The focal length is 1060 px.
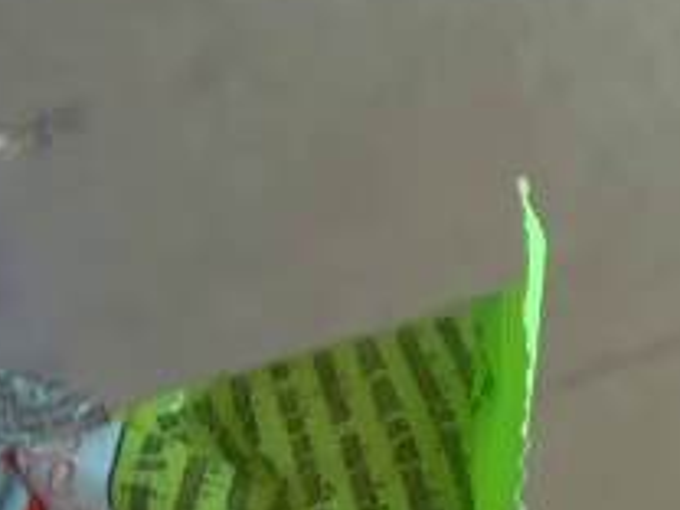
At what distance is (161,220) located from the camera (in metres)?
0.24

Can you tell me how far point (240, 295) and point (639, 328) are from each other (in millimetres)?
90

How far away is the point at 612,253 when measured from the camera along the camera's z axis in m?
0.23

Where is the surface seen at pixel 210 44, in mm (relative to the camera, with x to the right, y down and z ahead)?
(-26, -44, 225)

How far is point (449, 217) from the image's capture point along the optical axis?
231 mm

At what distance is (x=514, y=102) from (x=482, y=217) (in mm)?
26

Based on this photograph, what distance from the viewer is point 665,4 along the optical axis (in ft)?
0.71

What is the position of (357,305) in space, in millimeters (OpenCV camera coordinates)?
(5, 11, 238)

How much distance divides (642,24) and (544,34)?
21 millimetres

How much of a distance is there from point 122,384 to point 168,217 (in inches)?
1.59

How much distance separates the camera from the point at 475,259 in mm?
233

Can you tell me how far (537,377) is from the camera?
24.0 cm

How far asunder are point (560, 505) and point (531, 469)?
12 mm

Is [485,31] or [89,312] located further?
[89,312]

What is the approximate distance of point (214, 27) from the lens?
22.5 cm

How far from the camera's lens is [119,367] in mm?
245

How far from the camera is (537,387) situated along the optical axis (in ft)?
0.79

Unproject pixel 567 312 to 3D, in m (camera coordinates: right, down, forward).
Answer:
(0.052, 0.013, 0.235)

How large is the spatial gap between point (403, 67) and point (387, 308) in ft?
0.17
